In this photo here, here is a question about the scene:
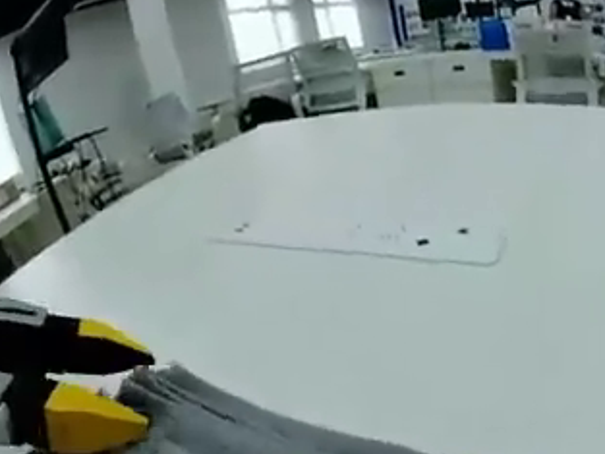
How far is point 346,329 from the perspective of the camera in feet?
0.791

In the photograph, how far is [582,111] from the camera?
60.4 centimetres

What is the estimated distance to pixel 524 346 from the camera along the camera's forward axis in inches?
7.25

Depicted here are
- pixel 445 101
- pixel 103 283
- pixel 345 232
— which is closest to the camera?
pixel 345 232

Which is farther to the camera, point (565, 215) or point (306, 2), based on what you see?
point (306, 2)

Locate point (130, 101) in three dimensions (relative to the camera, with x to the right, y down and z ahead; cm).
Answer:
(-215.8, -160.1, 463.1)

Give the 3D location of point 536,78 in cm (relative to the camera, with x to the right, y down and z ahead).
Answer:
(132.5, -94.4, 204.1)

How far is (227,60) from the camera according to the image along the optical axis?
4.404 m

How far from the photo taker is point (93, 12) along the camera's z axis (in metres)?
4.160

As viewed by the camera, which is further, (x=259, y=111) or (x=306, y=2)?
(x=306, y=2)

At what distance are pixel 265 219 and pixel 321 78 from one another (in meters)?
2.522

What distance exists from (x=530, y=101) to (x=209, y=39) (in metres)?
3.447

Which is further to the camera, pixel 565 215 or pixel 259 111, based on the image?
pixel 259 111

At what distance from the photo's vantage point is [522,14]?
2534 mm

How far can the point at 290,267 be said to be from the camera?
0.330m

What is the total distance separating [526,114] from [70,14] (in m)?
5.283

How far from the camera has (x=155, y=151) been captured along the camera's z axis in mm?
3239

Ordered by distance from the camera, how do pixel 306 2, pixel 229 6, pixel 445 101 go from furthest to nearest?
pixel 306 2, pixel 229 6, pixel 445 101

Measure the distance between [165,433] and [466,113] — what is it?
72.5 centimetres

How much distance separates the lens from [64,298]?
42.5 centimetres

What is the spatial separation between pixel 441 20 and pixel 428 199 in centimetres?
553.4

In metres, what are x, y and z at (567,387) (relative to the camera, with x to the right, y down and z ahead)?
(0.123, 0.072, 0.151)

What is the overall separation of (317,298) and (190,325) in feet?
0.325
